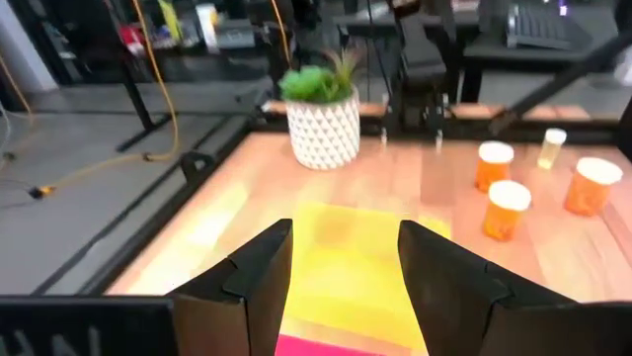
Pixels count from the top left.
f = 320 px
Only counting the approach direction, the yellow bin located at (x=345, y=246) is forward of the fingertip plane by 0.272 metres.
